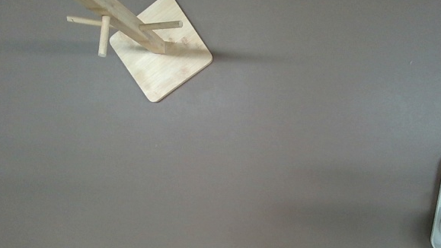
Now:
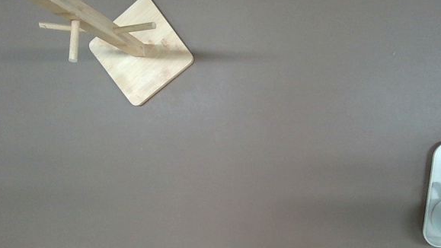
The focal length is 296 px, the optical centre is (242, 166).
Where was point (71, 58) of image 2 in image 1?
[100, 53]
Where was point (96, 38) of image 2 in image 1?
[117, 33]
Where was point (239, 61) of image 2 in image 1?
[258, 62]
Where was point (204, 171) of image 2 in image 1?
[217, 170]
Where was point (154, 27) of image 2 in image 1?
[180, 25]
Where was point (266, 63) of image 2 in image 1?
[284, 66]
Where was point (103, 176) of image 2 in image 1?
[116, 170]
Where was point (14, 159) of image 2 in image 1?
[28, 149]
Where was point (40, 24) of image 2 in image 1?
[68, 18]
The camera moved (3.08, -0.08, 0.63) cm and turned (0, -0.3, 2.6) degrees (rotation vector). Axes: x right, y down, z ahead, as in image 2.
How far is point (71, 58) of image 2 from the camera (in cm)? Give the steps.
In image 1: (100, 53)
Lens distortion: small
Corrected for the turn = (100, 53) rotated by (0, 0.3, -2.6) degrees = (97, 60)
Parallax in x = 97 - 71 = 26 px
Pixels from centre = 97 - 242 = -145 px
Depth = (focal length × move right - pixels from centre × move ahead) / parallax = (296 × 3.08 - (-145) × 0.63) / 26 = (911.68 - (-91.35)) / 26 = 1003.03 / 26 = 38.6 cm
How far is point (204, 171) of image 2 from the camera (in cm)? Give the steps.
In image 1: (217, 170)
Lens distortion: small
Corrected for the turn = (217, 170) rotated by (0, 0.3, -2.6) degrees = (219, 171)
Parallax in x = 219 - 204 = 15 px
Pixels from centre = 219 - 242 = -23 px
Depth = (focal length × move right - pixels from centre × move ahead) / parallax = (296 × 3.08 - (-23) × 0.63) / 15 = (911.68 - (-14.49)) / 15 = 926.17 / 15 = 61.7 cm
